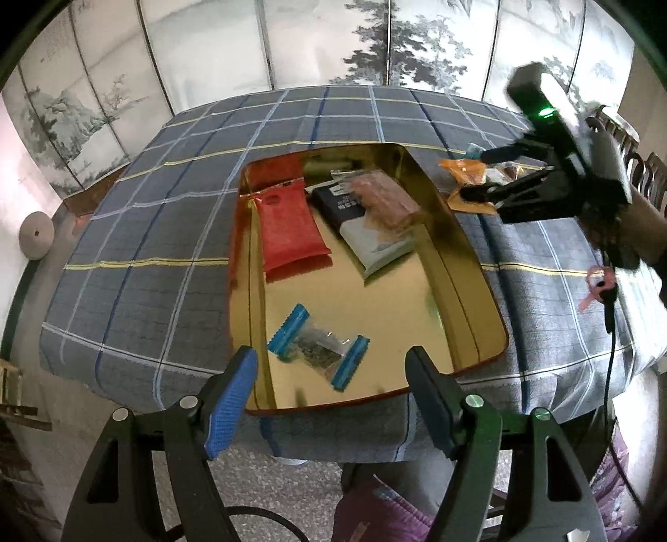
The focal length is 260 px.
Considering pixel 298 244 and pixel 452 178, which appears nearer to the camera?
pixel 298 244

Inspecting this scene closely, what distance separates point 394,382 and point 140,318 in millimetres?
249

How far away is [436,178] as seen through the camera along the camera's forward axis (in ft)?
0.951

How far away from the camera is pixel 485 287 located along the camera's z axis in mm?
156

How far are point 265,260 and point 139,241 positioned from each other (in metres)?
0.202

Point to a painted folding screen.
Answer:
(292,42)

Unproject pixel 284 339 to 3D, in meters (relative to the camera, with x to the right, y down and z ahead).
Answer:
(-0.034, 0.040, 0.176)

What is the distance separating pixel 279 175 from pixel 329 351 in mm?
199

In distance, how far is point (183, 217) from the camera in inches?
10.96

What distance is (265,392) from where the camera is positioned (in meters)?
0.174

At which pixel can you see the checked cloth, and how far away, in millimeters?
[167, 250], 252 millimeters

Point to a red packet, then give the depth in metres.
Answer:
(290,227), 0.233 metres

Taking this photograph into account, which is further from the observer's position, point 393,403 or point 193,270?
point 193,270

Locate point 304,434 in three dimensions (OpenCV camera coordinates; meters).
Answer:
(-0.020, 0.108, 0.161)

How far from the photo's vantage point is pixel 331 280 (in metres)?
0.222

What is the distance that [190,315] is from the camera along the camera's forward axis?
0.209m

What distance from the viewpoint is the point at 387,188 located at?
22.9 centimetres

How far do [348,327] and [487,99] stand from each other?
1.338m

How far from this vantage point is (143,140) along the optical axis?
959mm

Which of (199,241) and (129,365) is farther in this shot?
(199,241)

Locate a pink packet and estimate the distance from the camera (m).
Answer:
(384,196), 0.225 m

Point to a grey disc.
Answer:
(36, 236)

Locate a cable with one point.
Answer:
(610, 325)
